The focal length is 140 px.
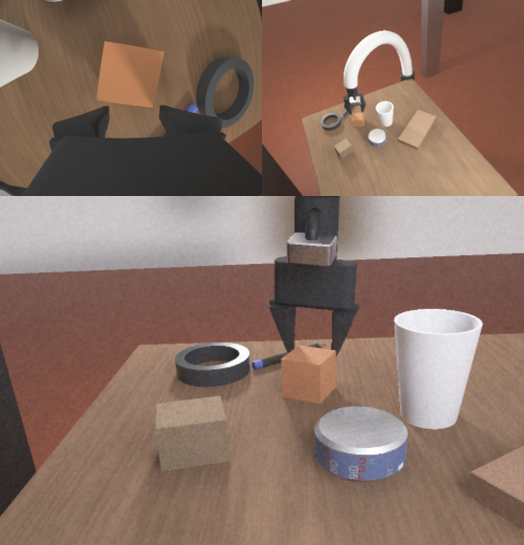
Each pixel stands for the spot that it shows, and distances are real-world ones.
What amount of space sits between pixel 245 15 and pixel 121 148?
0.260 m

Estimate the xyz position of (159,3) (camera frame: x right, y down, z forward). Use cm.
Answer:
(3.5, -11.2, 13.9)

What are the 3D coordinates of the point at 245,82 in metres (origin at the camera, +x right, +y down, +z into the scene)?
(0.176, -0.016, 0.168)

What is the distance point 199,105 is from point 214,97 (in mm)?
35

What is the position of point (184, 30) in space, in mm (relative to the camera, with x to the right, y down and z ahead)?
(67, -82, 152)

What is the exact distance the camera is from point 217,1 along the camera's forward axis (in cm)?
14.1

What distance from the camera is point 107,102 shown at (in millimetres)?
173

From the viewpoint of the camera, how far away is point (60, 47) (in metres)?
0.146

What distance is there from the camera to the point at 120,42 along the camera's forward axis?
151mm

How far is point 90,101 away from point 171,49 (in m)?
0.119

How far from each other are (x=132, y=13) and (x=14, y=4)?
16.9cm

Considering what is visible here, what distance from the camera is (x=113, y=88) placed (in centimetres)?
11.7

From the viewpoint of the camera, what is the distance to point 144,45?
0.155 meters

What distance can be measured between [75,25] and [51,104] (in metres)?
0.105

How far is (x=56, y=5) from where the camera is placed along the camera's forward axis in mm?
128

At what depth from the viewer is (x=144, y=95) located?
121 mm

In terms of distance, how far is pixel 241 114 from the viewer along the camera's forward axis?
0.175 m
